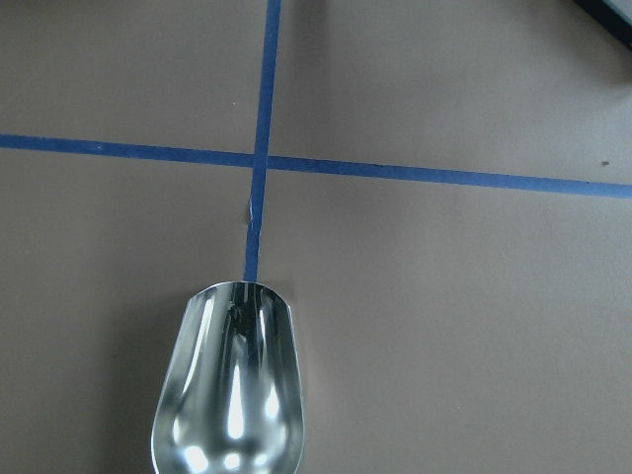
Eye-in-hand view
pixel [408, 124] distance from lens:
34.4 cm.
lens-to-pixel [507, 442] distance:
33.8 cm.
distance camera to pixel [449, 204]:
34.3 cm.
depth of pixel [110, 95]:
33.9 cm.
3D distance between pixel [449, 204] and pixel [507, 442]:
18.2 cm.
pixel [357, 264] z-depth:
33.9 cm.
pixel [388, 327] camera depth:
33.8 cm.
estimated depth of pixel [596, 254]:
34.5 cm.
